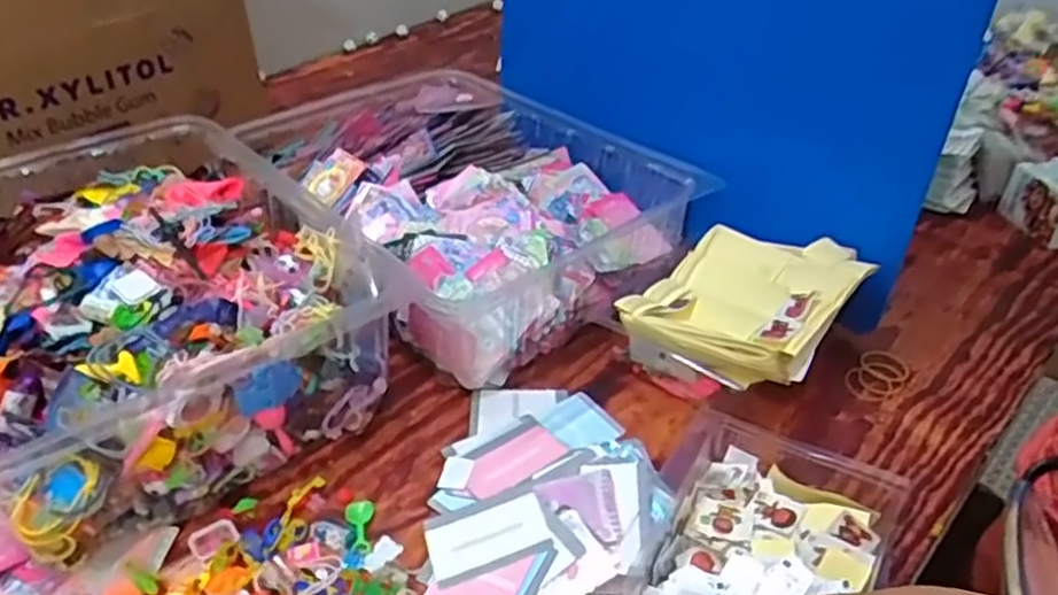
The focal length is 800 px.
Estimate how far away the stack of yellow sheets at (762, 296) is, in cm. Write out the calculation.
Edge pixels: (621, 297), (799, 379)
Real size ≈ 17.9 cm
Apparent size = √((799 - 621)² + (379 - 297)²) = 196 px
Distance = focal length × real size / apparent size = 800 × 17.9 / 196 = 73.1 cm
